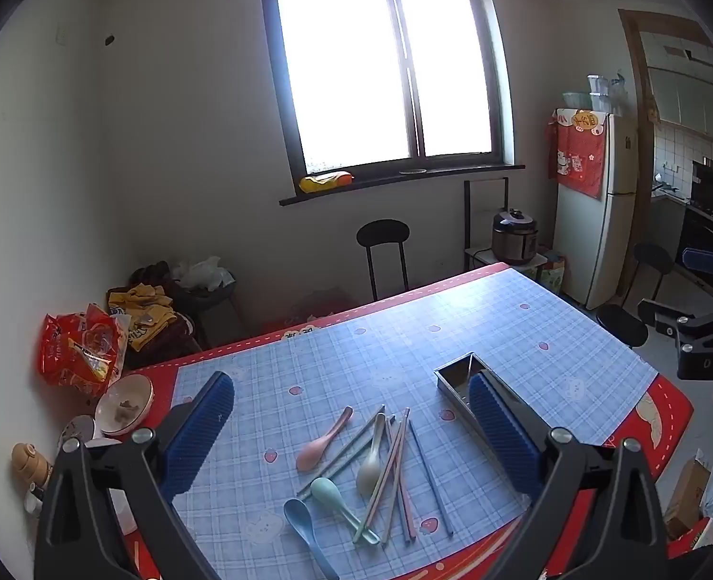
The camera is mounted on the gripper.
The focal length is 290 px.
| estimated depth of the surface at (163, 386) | 2.0 feet. |
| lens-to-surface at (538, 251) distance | 6.0 feet. |
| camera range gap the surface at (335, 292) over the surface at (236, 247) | 0.8 feet. |
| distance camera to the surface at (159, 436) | 0.2 feet. |
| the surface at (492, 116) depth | 5.1 feet. |
